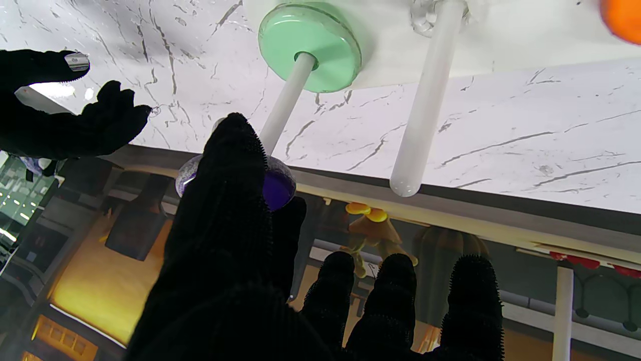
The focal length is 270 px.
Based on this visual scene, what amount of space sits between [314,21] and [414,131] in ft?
0.265

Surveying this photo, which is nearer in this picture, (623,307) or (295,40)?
(295,40)

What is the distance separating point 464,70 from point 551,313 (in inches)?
20.26

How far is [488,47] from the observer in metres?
0.125

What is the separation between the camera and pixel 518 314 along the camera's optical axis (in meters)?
0.460

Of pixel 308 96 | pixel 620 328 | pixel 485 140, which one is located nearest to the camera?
pixel 485 140

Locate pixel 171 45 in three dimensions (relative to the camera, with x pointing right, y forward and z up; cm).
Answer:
(-13.7, 26.8, 14.1)

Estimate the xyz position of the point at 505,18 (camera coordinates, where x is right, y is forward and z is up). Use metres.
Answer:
(0.081, 0.112, 0.070)

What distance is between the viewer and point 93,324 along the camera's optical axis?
2.463 ft

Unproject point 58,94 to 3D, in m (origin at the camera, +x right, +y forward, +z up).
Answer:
(-0.489, 0.524, 0.184)

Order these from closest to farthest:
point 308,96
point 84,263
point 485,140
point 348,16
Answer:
point 348,16 < point 485,140 < point 308,96 < point 84,263

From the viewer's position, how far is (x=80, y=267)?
0.837 meters

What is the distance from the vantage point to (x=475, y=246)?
517mm

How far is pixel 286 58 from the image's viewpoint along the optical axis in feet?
0.523

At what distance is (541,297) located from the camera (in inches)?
18.00

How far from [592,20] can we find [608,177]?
191 mm

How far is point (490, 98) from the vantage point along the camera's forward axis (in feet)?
0.633

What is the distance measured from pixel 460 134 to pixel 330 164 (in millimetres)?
184

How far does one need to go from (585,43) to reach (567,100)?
8.3 cm

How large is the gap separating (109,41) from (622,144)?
0.471 meters

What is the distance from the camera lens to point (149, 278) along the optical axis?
2.440ft

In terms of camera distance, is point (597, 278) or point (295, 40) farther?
point (597, 278)

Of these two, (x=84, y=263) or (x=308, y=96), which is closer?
(x=308, y=96)
